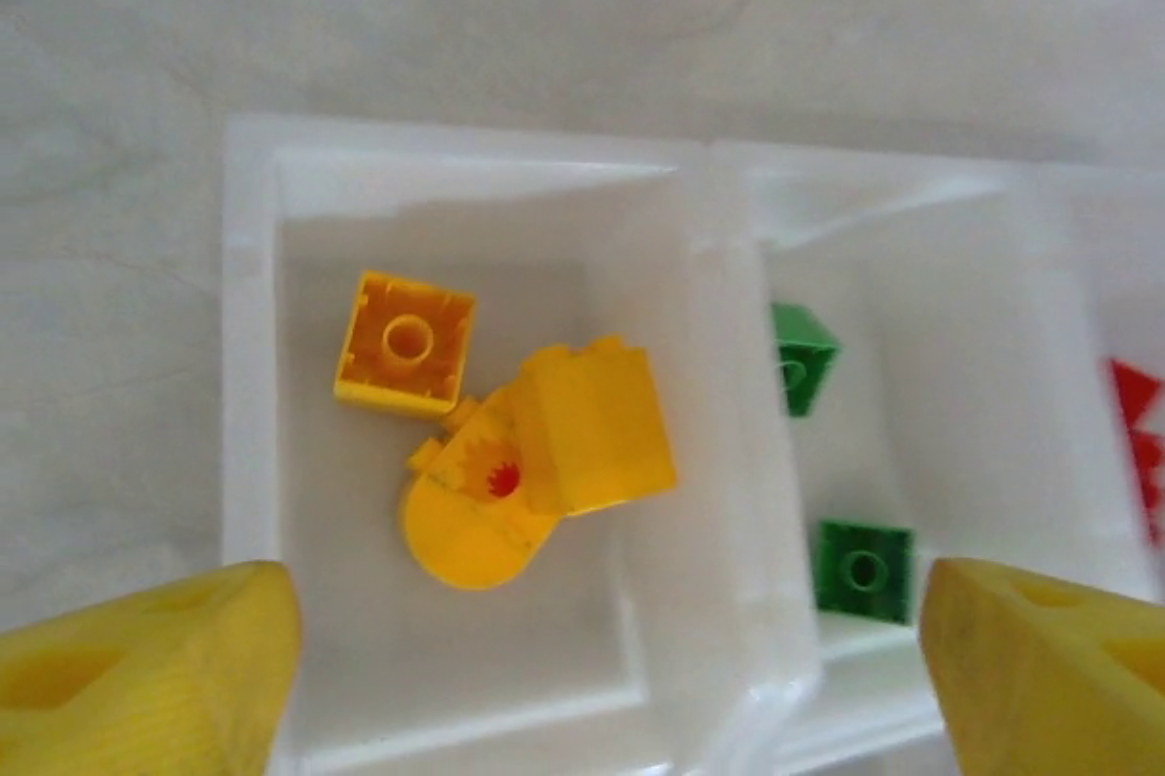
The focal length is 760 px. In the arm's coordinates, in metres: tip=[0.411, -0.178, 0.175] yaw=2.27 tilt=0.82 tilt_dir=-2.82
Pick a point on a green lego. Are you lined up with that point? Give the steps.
Green lego: at (807, 343)
Going straight down, the gripper lands at: (439, 574)
Error right in the picture ≈ 0.119 m
Error up in the picture ≈ 0.073 m
Picture right, in the arm's axes = (cos(yaw), sin(yaw)) = (cos(2.27), sin(2.27)) = (-0.644, 0.765)
Picture up, in the arm's axes = (-sin(yaw), cos(yaw)) = (-0.765, -0.644)
Move = error right * picture right + error up * picture up = 0.119 * (-0.644, 0.765) + 0.073 * (-0.765, -0.644) = (-0.132, 0.044) m
Goal = tip + move = (0.411, -0.178) + (-0.132, 0.044) = (0.279, -0.134) m
Distance to move = sqrt((-0.132)^2 + 0.044^2) = 0.139 m
Lined up (within 0.02 m)? 0.139 >= 0.02, so no
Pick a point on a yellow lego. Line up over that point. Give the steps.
Yellow lego: at (411, 330)
Going straight down, the gripper lands at: (439, 574)
Error right in the picture ≈ -0.013 m
Error up in the picture ≈ 0.064 m
Picture right, in the arm's axes = (cos(yaw), sin(yaw)) = (cos(2.27), sin(2.27)) = (-0.644, 0.765)
Picture up, in the arm's axes = (-sin(yaw), cos(yaw)) = (-0.765, -0.644)
Move = error right * picture right + error up * picture up = -0.013 * (-0.644, 0.765) + 0.064 * (-0.765, -0.644) = (-0.041, -0.051) m
Goal = tip + move = (0.411, -0.178) + (-0.041, -0.051) = (0.370, -0.229) m
Distance to move = sqrt((-0.041)^2 + (-0.051)^2) = 0.065 m
Lined up before the move (within 0.02 m)? 0.065 >= 0.02, so no
